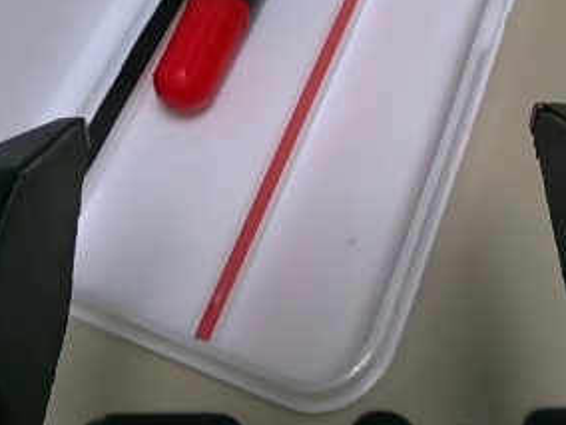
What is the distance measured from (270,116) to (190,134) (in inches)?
0.82

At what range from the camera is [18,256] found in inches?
3.73

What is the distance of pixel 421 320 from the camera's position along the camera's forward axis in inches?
6.94

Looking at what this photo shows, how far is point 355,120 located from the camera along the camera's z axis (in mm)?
195

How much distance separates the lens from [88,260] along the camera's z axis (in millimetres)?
189

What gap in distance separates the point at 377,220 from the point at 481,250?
0.078ft

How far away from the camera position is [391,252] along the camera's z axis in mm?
181

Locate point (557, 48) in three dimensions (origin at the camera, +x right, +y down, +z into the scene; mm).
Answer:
(70, -42, 200)

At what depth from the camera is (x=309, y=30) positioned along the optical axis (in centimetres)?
20.7

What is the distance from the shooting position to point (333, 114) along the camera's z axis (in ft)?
0.642

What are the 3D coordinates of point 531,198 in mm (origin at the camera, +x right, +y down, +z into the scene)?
(57, -4, 185)

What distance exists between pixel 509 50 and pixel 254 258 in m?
0.085

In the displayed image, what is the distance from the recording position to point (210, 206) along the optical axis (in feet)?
0.624

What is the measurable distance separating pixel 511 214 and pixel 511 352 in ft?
0.104

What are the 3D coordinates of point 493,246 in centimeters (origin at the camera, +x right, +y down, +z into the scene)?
(4.7, 0.7, 18.1)

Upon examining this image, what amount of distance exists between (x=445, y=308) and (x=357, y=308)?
19mm

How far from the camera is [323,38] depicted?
0.198m
